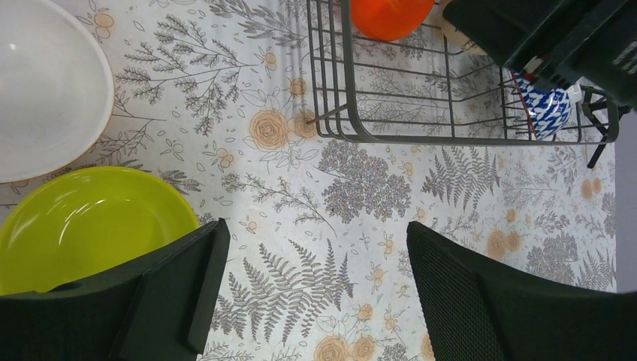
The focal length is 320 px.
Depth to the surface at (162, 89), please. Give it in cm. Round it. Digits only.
27

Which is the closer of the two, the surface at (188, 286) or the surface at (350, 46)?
surface at (188, 286)

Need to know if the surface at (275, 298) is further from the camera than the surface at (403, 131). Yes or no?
no

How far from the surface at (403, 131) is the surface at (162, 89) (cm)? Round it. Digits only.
26

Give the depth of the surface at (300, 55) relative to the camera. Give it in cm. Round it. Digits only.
33

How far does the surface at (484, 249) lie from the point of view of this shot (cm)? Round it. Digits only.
45

